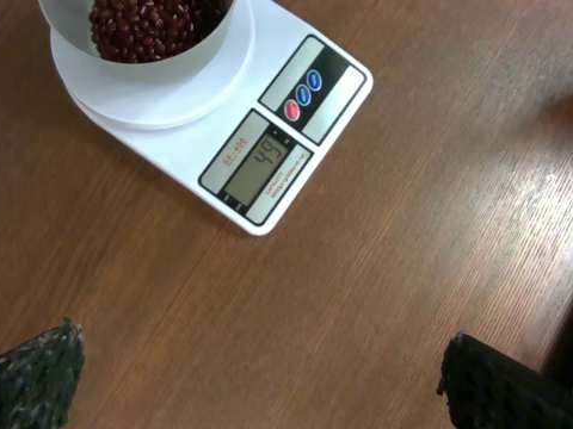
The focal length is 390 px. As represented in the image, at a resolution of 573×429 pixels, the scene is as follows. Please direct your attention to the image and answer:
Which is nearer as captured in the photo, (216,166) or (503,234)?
(216,166)

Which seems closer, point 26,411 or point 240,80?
point 26,411

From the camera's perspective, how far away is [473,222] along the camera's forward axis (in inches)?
11.80

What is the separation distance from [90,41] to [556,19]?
0.37 m

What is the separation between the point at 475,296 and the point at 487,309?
1.3 cm

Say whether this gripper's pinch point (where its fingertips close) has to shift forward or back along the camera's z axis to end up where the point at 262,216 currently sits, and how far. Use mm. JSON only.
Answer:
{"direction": "forward", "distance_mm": 179}

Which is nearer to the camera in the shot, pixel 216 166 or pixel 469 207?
pixel 216 166

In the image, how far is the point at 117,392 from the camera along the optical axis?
266 millimetres

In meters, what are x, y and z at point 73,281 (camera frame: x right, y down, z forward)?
(-0.156, 0.049, 0.276)

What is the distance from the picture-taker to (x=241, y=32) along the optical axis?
27.3 cm

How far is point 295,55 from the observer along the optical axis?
289 mm

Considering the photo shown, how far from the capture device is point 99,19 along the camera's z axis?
0.26 metres

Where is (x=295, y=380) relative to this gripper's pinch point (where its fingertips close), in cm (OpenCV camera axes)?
(1.1, 8.4, 17.9)

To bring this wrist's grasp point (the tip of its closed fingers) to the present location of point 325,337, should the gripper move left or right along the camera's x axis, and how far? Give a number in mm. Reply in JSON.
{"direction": "right", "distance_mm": 33}

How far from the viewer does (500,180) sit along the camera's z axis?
0.31 m

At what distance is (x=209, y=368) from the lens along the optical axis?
0.27 m

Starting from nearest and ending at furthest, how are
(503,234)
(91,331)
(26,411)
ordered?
(26,411) < (91,331) < (503,234)

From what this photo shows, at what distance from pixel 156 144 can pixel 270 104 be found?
3.41 inches

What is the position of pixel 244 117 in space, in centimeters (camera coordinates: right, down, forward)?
(-3.1, -7.0, 27.9)

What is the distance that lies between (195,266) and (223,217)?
0.04 m

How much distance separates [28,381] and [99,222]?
0.761ft

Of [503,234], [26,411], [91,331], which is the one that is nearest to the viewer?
[26,411]

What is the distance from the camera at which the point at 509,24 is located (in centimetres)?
32.7

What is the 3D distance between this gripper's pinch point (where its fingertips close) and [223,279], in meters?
0.19

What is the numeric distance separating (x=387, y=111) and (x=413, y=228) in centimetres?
9.4

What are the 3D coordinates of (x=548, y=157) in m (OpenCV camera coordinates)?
(0.205, -0.045, 0.311)

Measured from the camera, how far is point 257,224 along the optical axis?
0.27 metres
